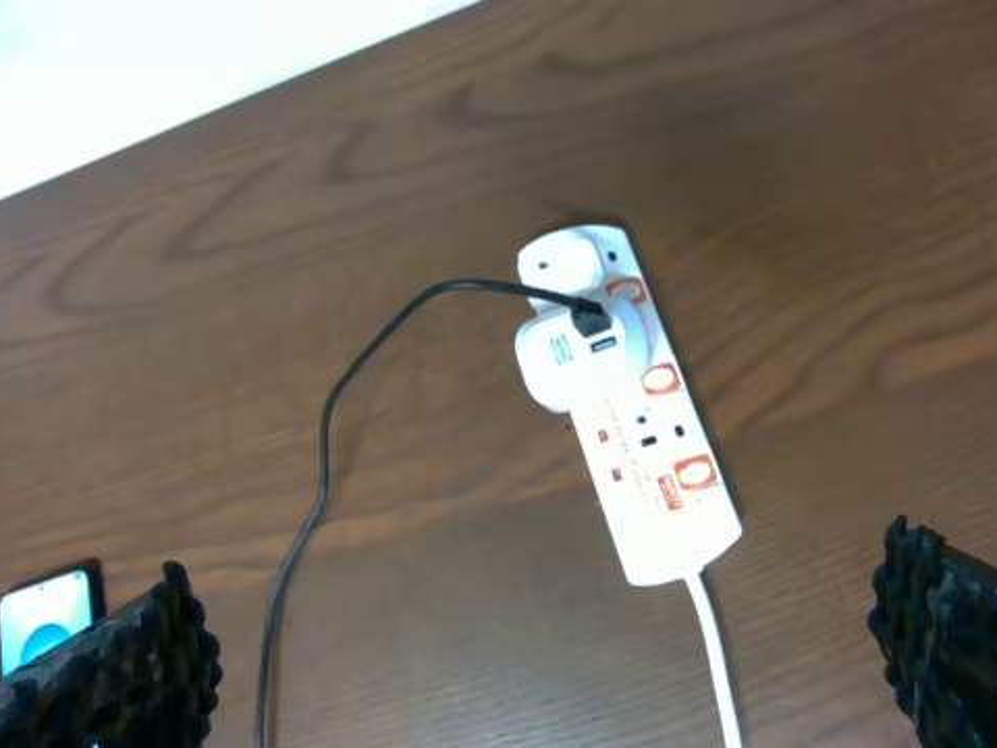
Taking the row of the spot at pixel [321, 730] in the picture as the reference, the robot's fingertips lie above it.
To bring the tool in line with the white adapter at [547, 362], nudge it right.
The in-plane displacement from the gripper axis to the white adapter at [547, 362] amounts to 0.5 inches right and 2.8 inches down.
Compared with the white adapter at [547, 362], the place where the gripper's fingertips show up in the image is lower.
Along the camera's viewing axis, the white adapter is 14.0 inches out.
